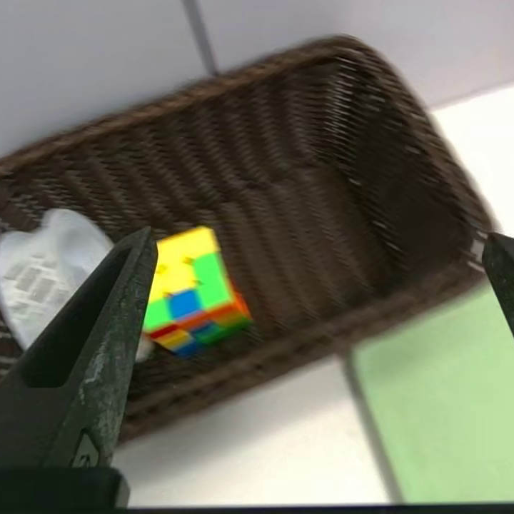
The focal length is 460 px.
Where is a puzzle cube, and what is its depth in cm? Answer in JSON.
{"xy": [192, 292], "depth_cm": 27.9}
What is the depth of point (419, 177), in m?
0.281
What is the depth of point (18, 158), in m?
0.299
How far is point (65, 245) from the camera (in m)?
0.280
